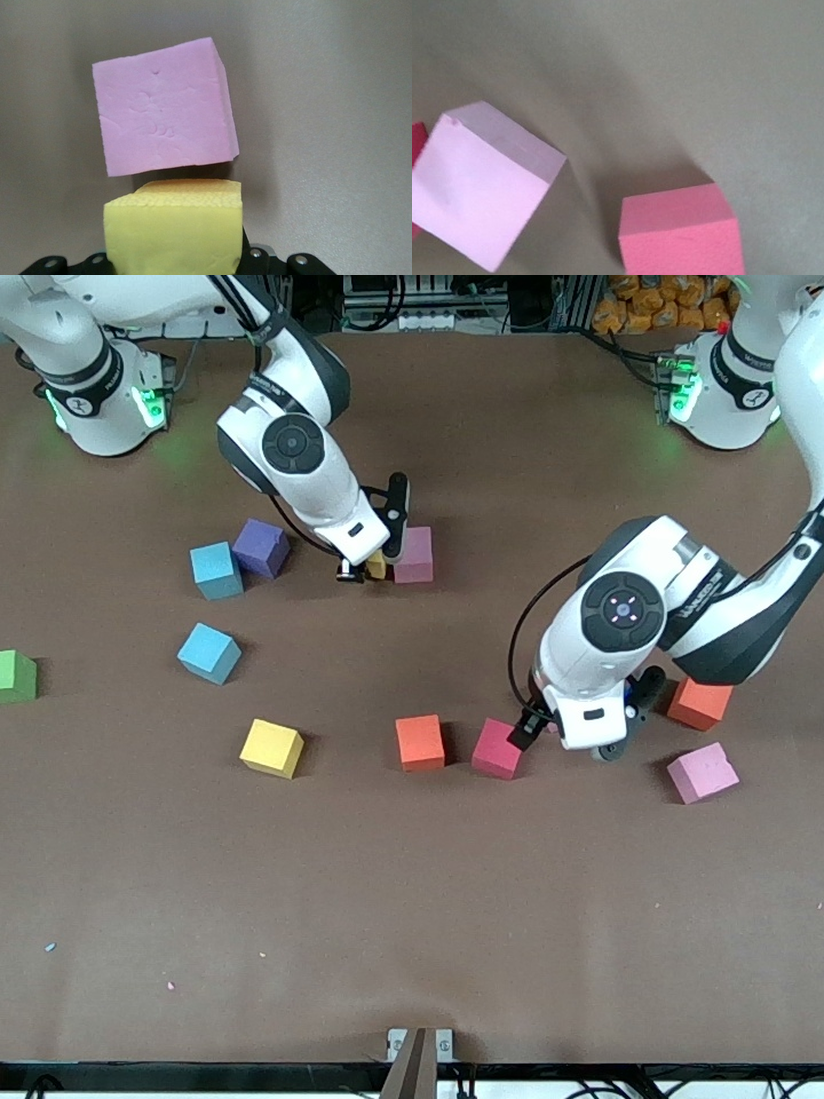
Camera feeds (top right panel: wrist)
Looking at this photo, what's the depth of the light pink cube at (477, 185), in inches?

8.4

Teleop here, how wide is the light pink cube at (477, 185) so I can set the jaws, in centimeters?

6.3

